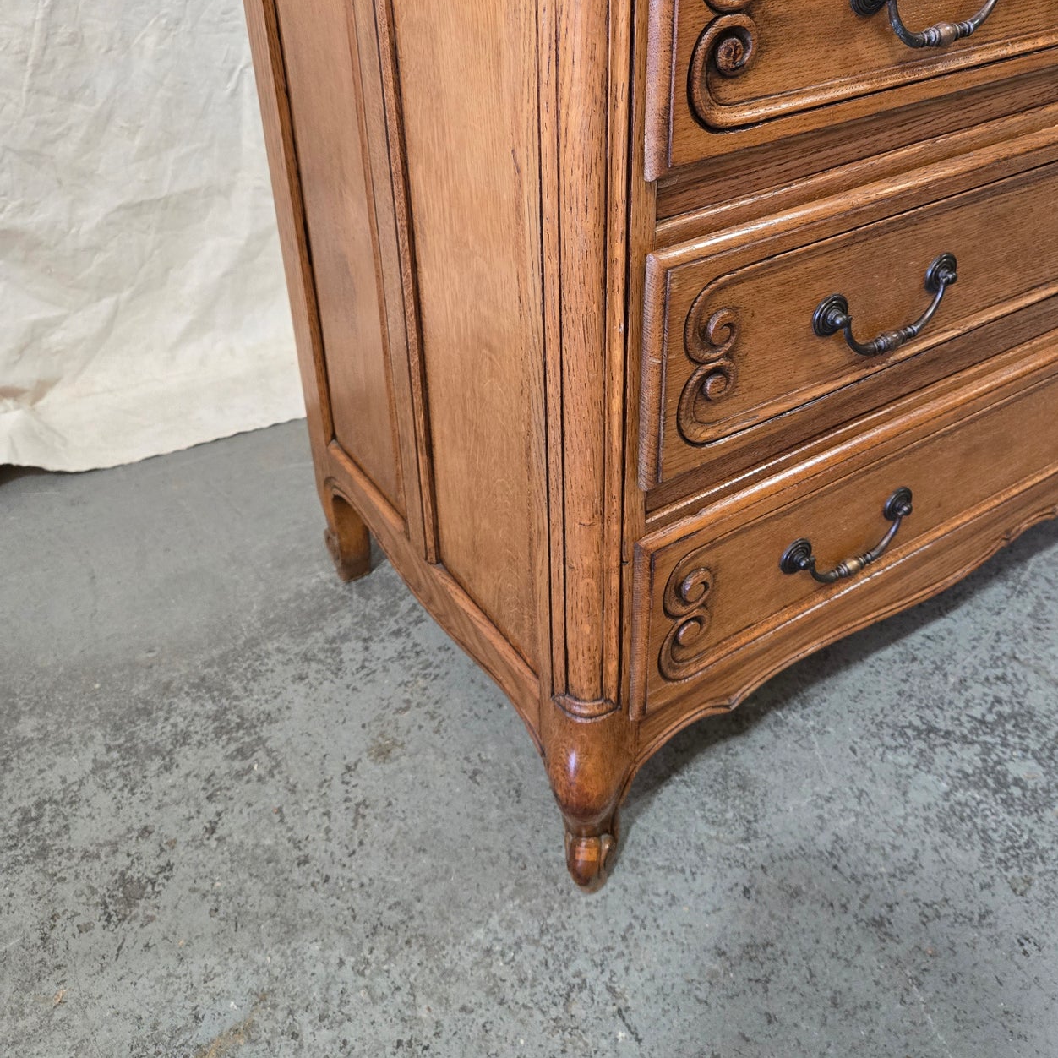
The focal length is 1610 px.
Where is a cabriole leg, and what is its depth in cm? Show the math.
Pixel: (588, 787)
Edge pixels: (585, 718), (593, 891)
Size in the image = √((593 − 585)² + (891 − 718)²) = 173 px
True size ≈ 14.3 cm
Distance = focal length × true size ÷ size in the image = 1610 × 14.3 ÷ 173 = 133.1 cm
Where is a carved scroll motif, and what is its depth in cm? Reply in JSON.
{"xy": [728, 18], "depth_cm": 105.0}
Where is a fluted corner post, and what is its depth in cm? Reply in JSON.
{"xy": [583, 223], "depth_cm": 108.5}
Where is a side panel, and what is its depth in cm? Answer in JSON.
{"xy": [471, 230], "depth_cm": 124.1}
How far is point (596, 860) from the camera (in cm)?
139.4
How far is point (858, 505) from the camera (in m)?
1.41
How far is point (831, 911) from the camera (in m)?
1.42
